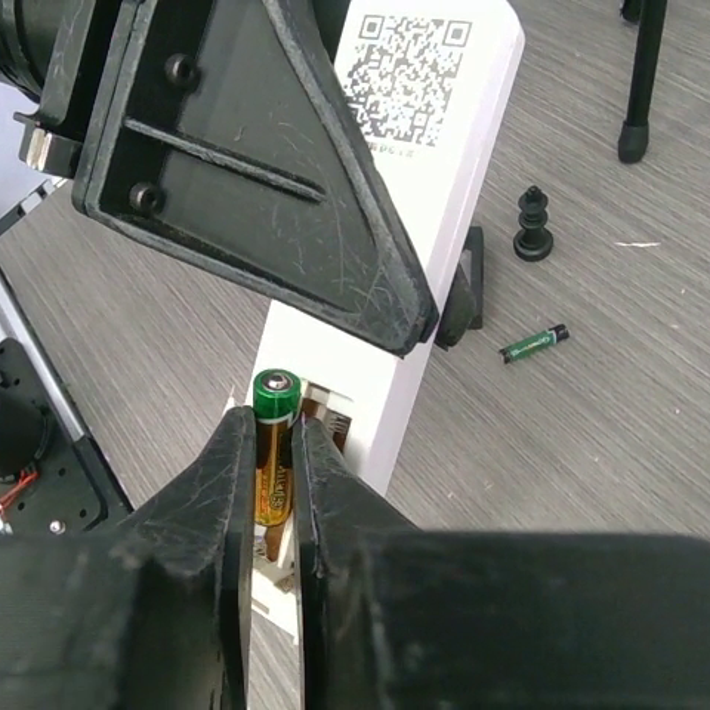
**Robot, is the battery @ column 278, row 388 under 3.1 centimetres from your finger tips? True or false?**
true

